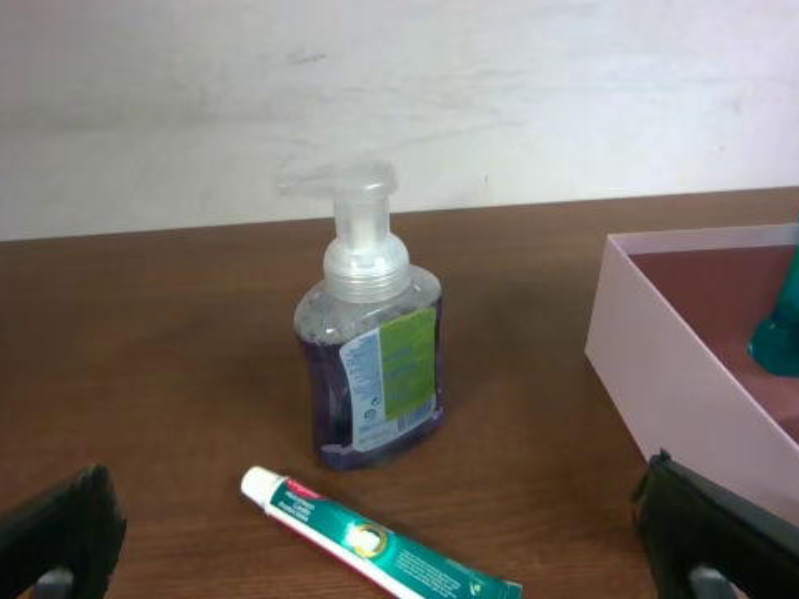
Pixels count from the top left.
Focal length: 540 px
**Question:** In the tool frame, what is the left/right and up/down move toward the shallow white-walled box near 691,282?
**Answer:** Shift 19.9 cm to the right and 7.0 cm down.

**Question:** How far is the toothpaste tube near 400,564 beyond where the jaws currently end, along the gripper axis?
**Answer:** Something like 9.3 cm.

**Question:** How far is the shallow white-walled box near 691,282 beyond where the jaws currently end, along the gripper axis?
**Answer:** Roughly 24.8 cm ahead of the tips.

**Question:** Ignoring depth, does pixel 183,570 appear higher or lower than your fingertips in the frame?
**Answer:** Pixel 183,570 is lower in the frame.

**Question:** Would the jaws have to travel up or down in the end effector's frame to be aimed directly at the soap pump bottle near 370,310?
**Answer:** In the gripper's own frame, pointing straight at the soap pump bottle near 370,310 requires the gripper to move down.

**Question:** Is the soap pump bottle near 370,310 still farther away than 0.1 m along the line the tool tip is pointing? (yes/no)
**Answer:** Yes.

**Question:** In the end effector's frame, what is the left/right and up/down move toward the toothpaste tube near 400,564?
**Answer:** In the gripper's own frame, pointing the fingers straight at the toothpaste tube near 400,564 calls for a shift of 0.8 cm to the right and 14.0 cm down.

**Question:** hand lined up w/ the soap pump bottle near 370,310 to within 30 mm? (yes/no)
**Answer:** No.

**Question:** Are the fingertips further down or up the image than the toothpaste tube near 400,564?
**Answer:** The fingertips are further up in the image.

